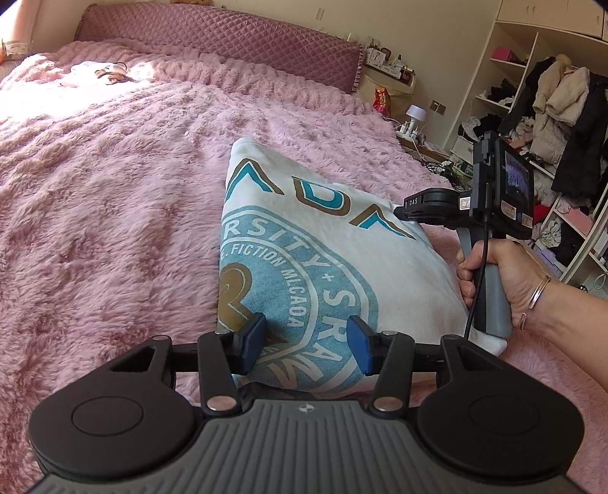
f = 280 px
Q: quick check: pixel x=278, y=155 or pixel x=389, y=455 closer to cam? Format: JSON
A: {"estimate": "pixel x=389, y=455"}
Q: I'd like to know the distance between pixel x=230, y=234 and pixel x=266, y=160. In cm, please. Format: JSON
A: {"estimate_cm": 16.4}
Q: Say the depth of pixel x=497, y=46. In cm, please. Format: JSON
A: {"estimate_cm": 170.4}
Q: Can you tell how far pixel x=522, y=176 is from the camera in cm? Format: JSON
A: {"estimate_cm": 22.2}
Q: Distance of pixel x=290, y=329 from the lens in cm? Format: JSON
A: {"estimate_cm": 15.4}
